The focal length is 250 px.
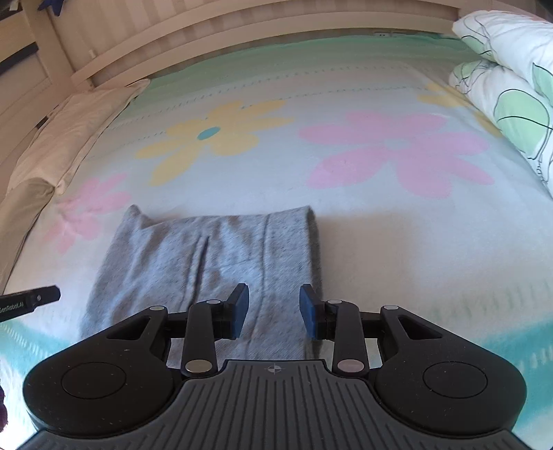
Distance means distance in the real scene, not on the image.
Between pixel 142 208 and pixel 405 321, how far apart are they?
16.18 inches

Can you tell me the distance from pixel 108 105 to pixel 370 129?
95.4 cm

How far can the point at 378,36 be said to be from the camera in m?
0.725

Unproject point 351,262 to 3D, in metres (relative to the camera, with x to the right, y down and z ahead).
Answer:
(0.077, 0.031, 0.247)

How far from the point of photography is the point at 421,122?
1.197 feet

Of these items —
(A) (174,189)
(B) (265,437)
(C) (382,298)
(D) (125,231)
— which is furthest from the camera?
(A) (174,189)

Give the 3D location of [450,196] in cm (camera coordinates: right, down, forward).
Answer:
(22.1, -4.5, 26.6)

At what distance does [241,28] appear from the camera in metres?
0.761

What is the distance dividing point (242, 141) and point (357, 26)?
78.2cm

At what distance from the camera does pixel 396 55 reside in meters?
0.587

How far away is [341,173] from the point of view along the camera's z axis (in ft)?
1.080

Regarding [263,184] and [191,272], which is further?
[263,184]

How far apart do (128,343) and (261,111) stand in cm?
51.3

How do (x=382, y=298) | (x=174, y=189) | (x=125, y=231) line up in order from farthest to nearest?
(x=174, y=189), (x=125, y=231), (x=382, y=298)

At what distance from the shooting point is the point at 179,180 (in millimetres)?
408

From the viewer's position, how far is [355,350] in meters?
0.064

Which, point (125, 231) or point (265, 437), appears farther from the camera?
point (125, 231)

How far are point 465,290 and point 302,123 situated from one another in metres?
0.363

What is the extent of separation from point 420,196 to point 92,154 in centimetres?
83.3

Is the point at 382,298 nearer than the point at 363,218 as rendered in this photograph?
Yes

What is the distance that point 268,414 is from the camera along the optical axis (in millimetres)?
43

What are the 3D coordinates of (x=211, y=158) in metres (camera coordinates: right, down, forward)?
(-0.108, -0.125, 0.424)

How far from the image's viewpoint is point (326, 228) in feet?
0.920
